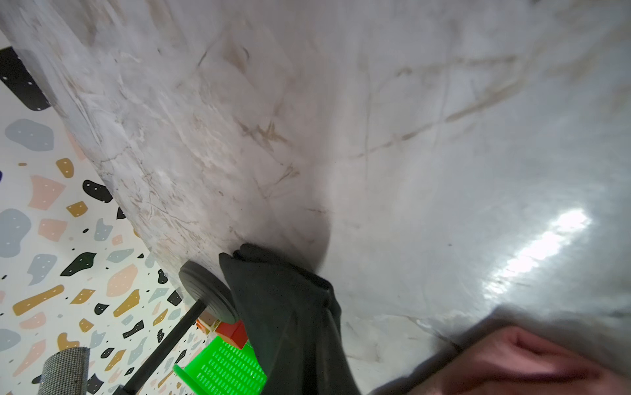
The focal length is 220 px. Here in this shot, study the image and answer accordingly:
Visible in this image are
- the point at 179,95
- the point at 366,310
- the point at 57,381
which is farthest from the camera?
the point at 57,381

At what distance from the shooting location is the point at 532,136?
6.4 cm

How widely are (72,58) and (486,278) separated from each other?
29.5 cm

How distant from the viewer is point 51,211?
0.971 ft

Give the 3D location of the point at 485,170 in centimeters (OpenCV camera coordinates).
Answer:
(5.9, -0.8, 7.4)

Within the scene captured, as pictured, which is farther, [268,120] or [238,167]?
[238,167]

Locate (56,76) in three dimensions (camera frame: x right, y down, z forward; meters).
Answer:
(-0.229, -0.100, 0.199)

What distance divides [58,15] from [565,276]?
0.298 metres

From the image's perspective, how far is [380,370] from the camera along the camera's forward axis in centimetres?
20.3

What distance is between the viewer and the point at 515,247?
0.272 feet

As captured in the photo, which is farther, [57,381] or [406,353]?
[57,381]

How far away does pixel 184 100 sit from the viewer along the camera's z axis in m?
0.129

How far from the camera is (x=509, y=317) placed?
0.332ft

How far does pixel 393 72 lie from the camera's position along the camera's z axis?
0.072 metres

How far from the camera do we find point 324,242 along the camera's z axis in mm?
138

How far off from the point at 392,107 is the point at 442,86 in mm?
15

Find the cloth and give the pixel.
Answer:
(293,308)

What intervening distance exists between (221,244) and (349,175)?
0.558 feet
